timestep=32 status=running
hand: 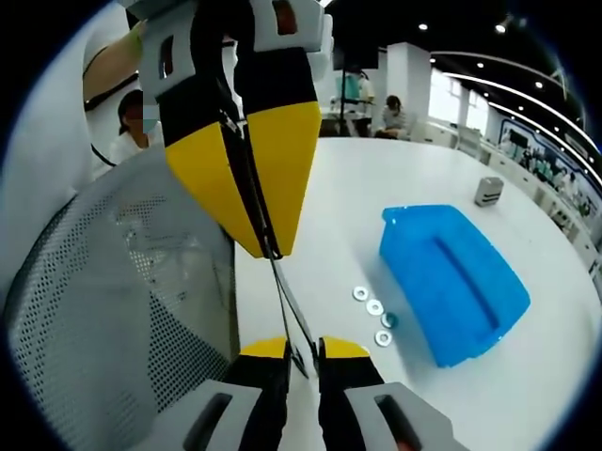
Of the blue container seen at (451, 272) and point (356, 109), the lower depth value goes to the blue container seen at (451, 272).
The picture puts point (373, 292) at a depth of 7in.
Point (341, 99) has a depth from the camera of 57in.
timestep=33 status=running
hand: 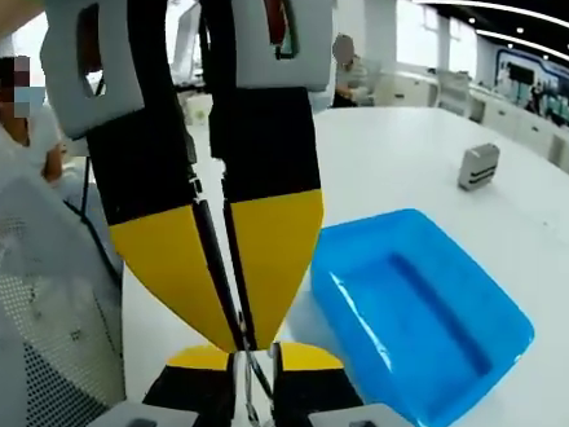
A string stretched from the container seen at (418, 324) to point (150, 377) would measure 8in.
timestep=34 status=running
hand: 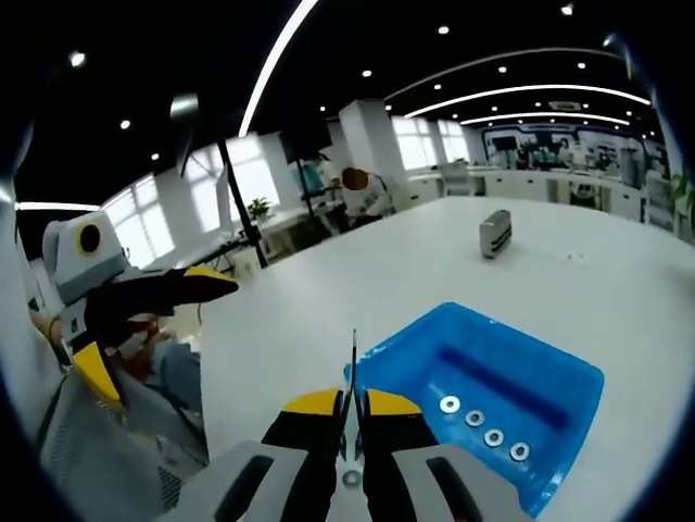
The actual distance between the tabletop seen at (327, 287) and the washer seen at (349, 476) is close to 13in.
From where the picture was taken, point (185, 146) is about 21in away.
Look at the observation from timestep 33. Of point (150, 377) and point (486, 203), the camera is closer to point (150, 377).
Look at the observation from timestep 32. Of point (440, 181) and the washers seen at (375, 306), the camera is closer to the washers seen at (375, 306).
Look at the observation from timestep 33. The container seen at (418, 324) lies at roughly 8in from the camera.
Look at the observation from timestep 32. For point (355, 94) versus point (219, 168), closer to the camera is point (219, 168).
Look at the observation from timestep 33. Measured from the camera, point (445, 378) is 6in away.
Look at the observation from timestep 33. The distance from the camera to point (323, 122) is 27in.
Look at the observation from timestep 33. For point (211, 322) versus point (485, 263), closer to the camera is point (211, 322).
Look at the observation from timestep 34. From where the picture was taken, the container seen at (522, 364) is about 5in away.
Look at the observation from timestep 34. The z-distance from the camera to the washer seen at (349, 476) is 5in.
